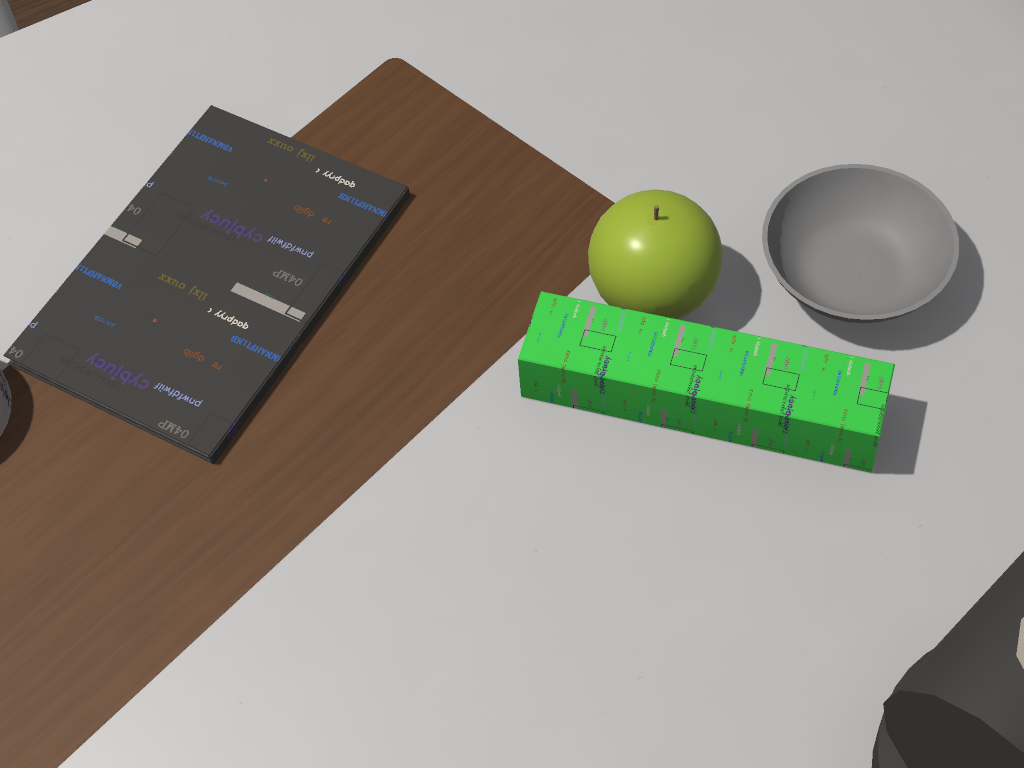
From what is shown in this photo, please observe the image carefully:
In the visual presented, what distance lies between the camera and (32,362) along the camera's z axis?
3.340ft

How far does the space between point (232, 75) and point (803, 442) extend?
44.8 centimetres

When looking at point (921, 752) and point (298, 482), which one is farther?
point (298, 482)

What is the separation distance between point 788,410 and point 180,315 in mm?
353

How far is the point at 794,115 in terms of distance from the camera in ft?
3.611

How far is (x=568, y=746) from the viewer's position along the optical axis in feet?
2.912

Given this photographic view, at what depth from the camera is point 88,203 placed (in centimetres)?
109.2

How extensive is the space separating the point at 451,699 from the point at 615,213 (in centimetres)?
28.2

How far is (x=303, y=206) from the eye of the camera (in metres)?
1.069

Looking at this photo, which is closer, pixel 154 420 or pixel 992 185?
pixel 154 420

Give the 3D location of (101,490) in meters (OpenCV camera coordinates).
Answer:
(-0.226, 0.059, 0.981)

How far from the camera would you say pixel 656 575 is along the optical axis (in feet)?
3.070

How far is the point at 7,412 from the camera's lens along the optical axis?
100.1cm

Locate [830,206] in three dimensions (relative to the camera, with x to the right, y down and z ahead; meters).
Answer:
(0.187, -0.104, 1.045)

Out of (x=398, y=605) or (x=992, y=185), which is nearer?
(x=398, y=605)

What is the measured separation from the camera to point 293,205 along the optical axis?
42.13 inches

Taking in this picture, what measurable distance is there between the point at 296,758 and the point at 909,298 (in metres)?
0.424
